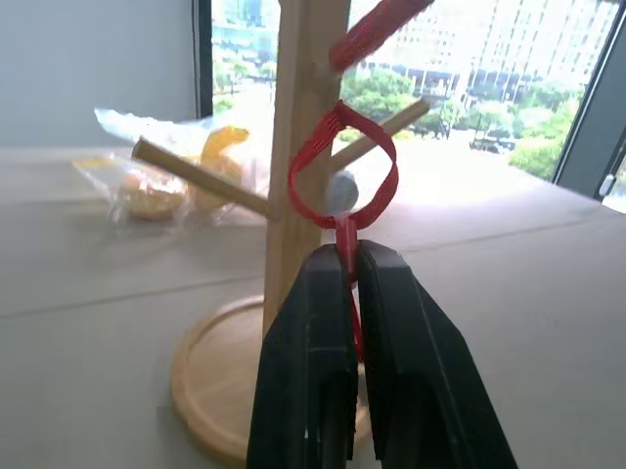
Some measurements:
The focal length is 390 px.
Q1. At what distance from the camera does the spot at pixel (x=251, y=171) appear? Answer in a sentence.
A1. Looking through the camera, the spot at pixel (x=251, y=171) is about 39.6 centimeters away.

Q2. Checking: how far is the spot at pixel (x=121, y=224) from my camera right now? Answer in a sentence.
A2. Measured from the camera, the spot at pixel (x=121, y=224) is 39.0 centimeters away.

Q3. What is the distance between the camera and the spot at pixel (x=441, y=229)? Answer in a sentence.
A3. The depth of the spot at pixel (x=441, y=229) is 46.3 centimeters.

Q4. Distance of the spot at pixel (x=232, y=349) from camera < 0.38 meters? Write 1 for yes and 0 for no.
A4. 1

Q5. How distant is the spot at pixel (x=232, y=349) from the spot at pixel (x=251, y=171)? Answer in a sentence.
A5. As the crow flies, the spot at pixel (x=251, y=171) to the spot at pixel (x=232, y=349) is 21.0 centimeters.

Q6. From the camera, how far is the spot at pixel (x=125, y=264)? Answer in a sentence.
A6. The spot at pixel (x=125, y=264) has a depth from the camera of 33.5 centimeters.

